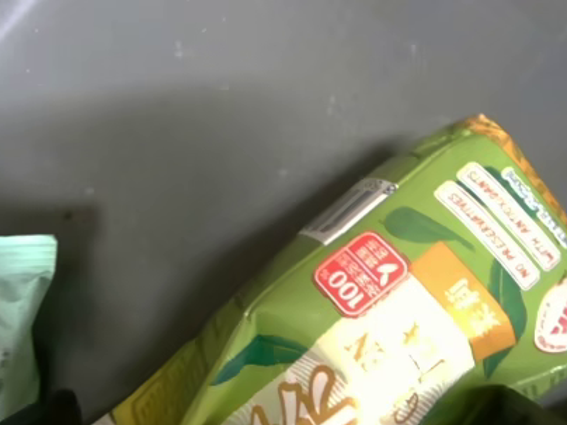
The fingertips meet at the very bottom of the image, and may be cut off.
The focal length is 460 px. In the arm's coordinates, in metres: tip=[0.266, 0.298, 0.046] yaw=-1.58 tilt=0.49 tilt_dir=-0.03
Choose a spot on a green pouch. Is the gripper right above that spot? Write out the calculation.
Green pouch: pixel (274, 386)
Spot straight below the gripper: (271, 415)
Offset right in the picture ≈ 0.000 m
Offset up in the picture ≈ 0.010 m
Picture right, in the arm's axes = (cos(yaw), sin(yaw)) = (cos(-1.58), sin(-1.58)) = (-0.009, -1.000)
Picture up, in the arm's axes = (-sin(yaw), cos(yaw)) = (1.000, -0.009)
Move = offset right · picture right + offset up · picture up = 0.000 · (-0.009, -1.000) + 0.010 · (1.000, -0.009) = (0.010, 0.000) m
Goal = tip + move = (0.266, 0.298) + (0.010, 0.000) = (0.276, 0.298) m
Distance to move = √(0.010² + 0.000²) = 0.010 m
Lined up (within 0.02 m)? 0.010 < 0.02, so yes
